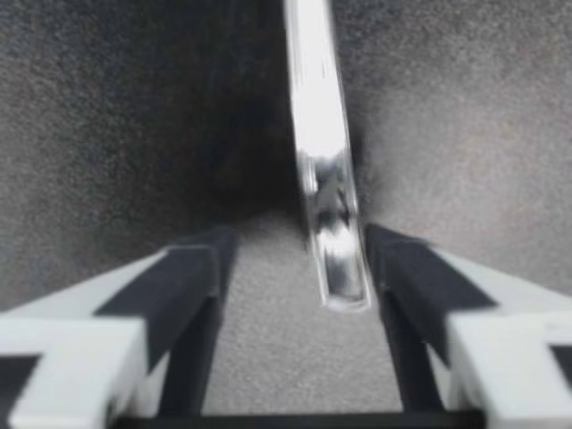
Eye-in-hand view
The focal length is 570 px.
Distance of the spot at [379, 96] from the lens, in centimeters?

Roughly 16.6 centimeters.

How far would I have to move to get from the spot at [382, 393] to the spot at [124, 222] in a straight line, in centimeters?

Close to 10.6 centimeters.

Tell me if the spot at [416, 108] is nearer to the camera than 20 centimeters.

yep

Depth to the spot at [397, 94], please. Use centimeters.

16.6 centimeters or so.

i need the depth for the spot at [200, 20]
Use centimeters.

Looks like 15.3 centimeters.

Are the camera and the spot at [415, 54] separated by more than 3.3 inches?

yep

